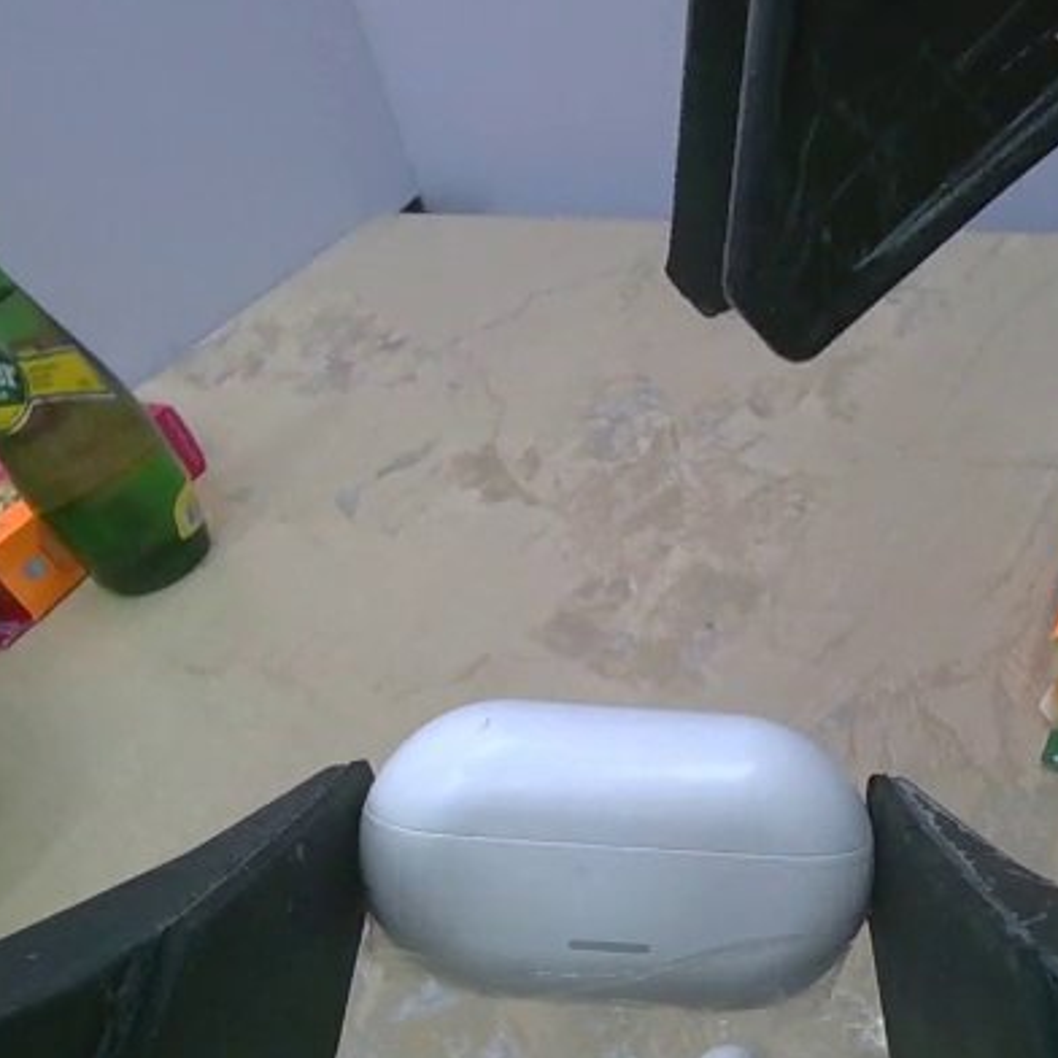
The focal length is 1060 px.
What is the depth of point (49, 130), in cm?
60.6
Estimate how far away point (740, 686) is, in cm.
39.9
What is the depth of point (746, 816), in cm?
12.7
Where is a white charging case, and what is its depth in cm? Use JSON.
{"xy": [611, 848], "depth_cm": 12.7}
